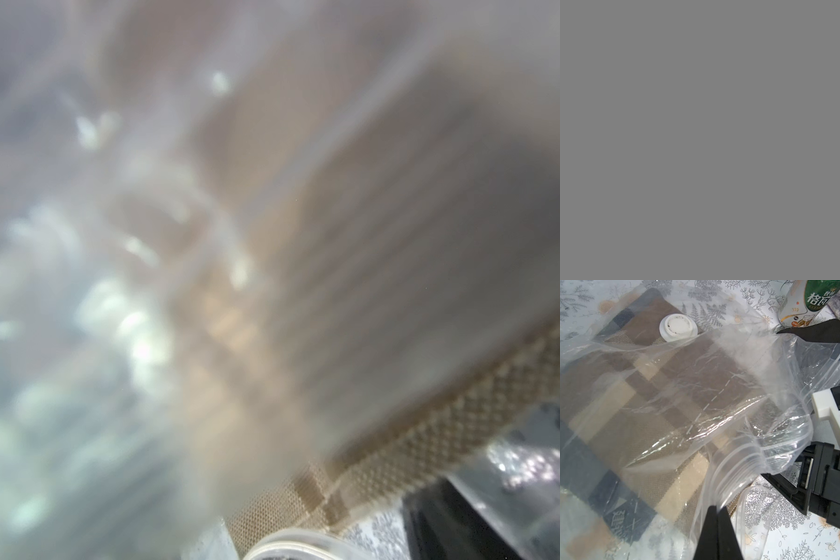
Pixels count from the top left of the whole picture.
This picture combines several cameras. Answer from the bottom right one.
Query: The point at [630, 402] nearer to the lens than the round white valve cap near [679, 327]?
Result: yes
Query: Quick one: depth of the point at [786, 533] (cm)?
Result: about 25.7 centimetres
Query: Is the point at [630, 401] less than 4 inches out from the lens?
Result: no
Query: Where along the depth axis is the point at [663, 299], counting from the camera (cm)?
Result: about 31.3 centimetres
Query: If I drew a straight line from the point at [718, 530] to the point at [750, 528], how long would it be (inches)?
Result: about 8.8 inches
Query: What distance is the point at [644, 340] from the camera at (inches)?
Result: about 10.8 inches
